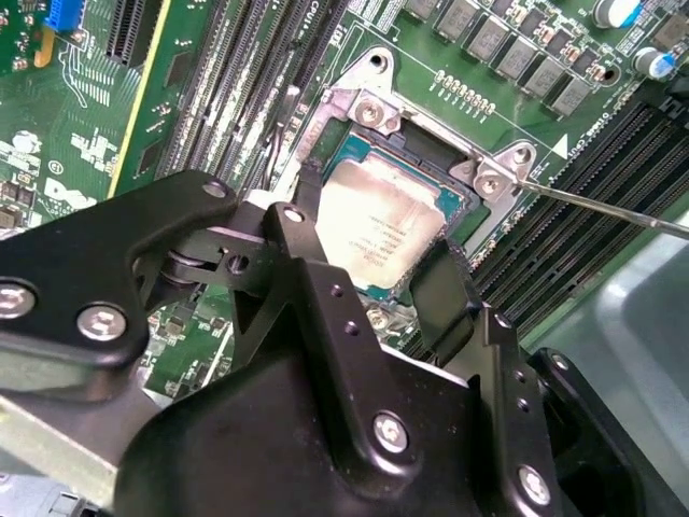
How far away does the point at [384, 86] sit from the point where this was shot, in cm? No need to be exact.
13cm
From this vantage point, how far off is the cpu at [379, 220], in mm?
148mm
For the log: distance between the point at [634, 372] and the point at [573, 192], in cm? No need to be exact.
6cm
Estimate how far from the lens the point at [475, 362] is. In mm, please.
103mm
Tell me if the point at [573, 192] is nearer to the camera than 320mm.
yes
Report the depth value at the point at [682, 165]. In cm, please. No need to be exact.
14cm
